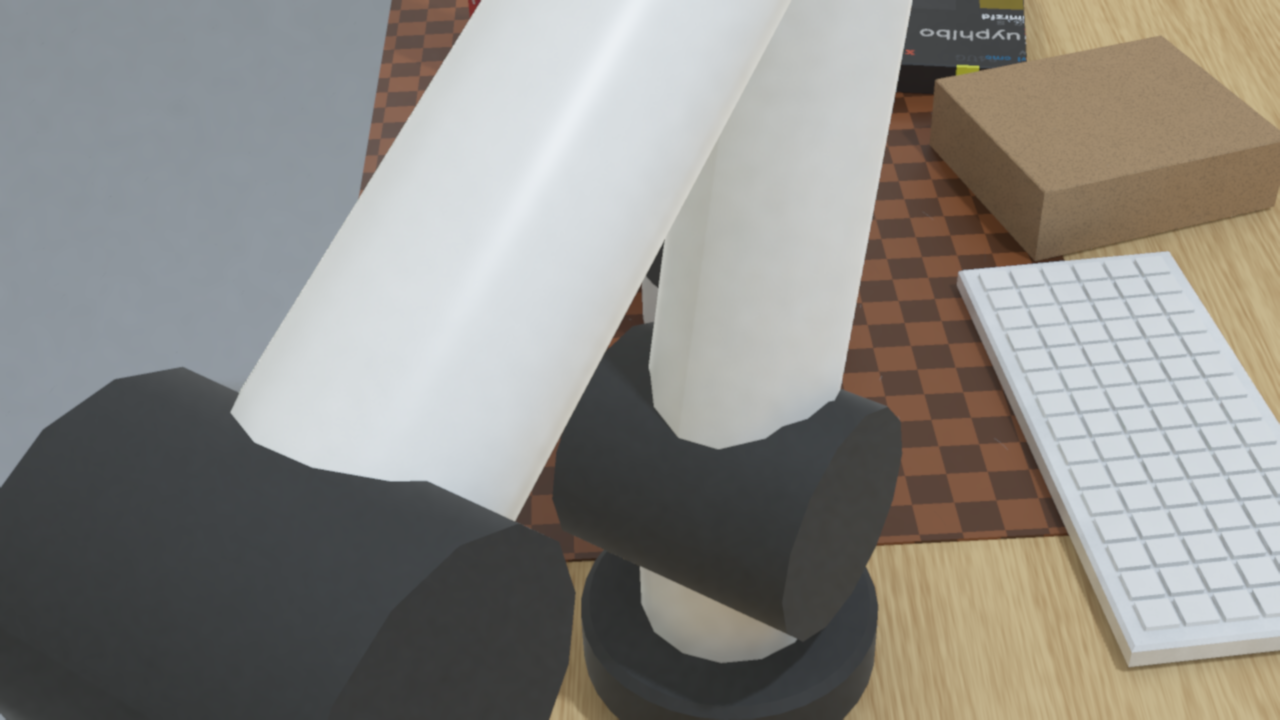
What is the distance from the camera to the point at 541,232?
425 millimetres

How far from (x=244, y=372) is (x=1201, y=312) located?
4.662ft

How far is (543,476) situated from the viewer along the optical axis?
87.4 centimetres

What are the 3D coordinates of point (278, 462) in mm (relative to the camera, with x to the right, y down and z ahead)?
(-86, 24, 393)

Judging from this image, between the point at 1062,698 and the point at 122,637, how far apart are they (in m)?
0.495

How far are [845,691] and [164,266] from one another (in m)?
1.757

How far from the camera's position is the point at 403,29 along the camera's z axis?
4.194ft

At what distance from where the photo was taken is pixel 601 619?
2.451ft

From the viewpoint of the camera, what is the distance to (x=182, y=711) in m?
0.366

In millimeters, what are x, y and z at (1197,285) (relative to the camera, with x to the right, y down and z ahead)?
(336, -45, 991)

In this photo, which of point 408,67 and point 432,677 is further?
point 408,67

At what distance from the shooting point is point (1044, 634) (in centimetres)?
78.0

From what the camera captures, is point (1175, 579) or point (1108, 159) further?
point (1108, 159)

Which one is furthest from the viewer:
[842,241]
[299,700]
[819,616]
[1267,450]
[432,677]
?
[1267,450]

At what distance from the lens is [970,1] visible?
4.044 feet

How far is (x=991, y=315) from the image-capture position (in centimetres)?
94.8

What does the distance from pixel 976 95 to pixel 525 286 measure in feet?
2.337
